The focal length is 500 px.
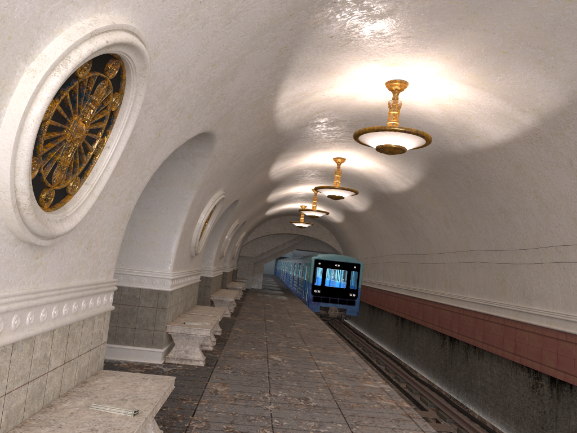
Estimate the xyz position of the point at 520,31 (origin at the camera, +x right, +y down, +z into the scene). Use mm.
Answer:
(2221, -1769, 4775)

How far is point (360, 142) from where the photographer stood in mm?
6759

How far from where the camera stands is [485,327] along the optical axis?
9.51 m

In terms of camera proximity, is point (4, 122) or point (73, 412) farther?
point (73, 412)

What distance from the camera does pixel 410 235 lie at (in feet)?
44.9

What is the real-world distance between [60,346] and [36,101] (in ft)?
5.68

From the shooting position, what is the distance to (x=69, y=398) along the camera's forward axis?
3.20 m

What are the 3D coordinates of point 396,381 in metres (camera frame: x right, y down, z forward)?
(2.63, 4.00, 12.14)

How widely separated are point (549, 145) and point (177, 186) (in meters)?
4.77

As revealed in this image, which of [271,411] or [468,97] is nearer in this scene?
[271,411]

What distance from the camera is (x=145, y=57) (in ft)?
8.91

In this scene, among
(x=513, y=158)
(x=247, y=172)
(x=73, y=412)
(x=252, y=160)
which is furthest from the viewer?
(x=247, y=172)

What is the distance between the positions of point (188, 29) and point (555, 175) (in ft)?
17.7

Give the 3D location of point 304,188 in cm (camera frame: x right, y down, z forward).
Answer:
(52, -90, 1606)

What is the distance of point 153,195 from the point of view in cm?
671

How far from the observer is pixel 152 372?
20.3 feet

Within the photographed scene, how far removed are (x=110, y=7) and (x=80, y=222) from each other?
1.39 metres

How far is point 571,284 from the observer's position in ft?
22.9

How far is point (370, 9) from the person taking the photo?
4542mm

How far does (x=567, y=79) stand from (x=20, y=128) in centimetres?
512

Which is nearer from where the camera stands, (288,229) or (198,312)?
(198,312)

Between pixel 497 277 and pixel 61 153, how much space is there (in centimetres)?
841

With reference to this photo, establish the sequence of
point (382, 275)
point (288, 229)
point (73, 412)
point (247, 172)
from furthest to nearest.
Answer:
point (288, 229) > point (382, 275) > point (247, 172) > point (73, 412)
